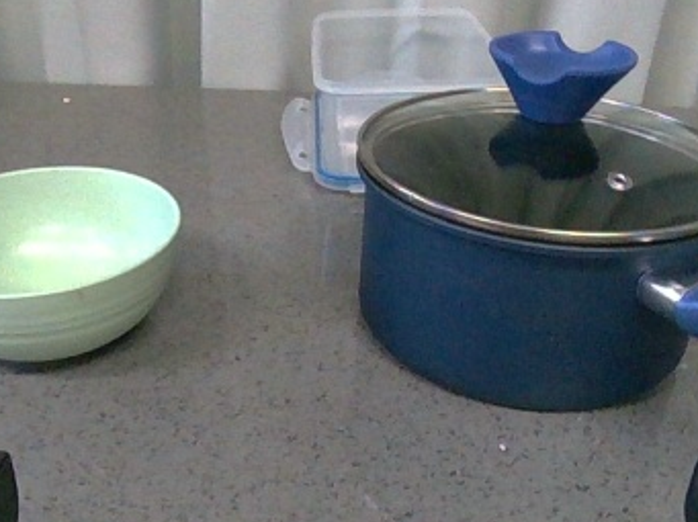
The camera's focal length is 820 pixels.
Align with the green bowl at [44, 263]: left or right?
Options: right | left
left
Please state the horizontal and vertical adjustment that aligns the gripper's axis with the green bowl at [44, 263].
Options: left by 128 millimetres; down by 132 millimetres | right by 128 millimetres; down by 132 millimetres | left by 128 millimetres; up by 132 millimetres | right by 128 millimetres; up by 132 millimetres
left by 128 millimetres; down by 132 millimetres
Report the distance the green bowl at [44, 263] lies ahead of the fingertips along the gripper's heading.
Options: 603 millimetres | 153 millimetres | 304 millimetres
304 millimetres
